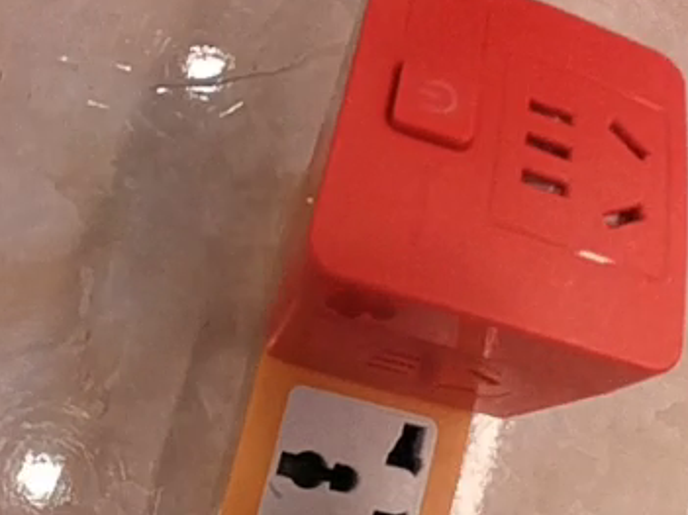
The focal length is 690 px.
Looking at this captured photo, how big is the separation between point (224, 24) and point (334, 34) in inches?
1.31

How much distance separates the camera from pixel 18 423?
0.156 metres

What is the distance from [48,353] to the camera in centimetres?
16.2

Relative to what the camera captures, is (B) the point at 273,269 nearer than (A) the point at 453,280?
No

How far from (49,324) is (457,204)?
0.382ft

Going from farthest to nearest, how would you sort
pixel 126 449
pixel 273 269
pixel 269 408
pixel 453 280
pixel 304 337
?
pixel 273 269
pixel 126 449
pixel 269 408
pixel 304 337
pixel 453 280

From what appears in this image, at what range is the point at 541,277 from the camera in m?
0.094

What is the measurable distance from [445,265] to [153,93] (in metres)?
0.126

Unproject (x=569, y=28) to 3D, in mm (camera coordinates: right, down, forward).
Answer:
(39, -38, 109)

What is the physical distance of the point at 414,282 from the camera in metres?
0.091

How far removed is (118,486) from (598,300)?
0.398 feet

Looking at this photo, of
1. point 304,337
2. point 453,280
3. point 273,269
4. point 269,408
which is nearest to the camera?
point 453,280

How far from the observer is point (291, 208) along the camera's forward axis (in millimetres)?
186

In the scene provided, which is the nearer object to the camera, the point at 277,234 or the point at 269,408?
the point at 269,408

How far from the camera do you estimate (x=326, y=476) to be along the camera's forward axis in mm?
138

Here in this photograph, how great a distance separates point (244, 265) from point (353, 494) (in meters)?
0.068

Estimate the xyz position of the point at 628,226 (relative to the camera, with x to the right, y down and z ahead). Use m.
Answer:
(0.043, -0.005, 0.099)

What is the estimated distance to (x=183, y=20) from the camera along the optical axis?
0.196m

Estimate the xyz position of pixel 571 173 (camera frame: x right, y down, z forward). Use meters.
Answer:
(0.034, -0.013, 0.099)

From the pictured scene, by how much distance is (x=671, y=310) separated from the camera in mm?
96

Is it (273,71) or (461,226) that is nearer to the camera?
(461,226)

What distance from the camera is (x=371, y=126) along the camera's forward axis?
0.095 m

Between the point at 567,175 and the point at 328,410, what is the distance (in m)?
0.071
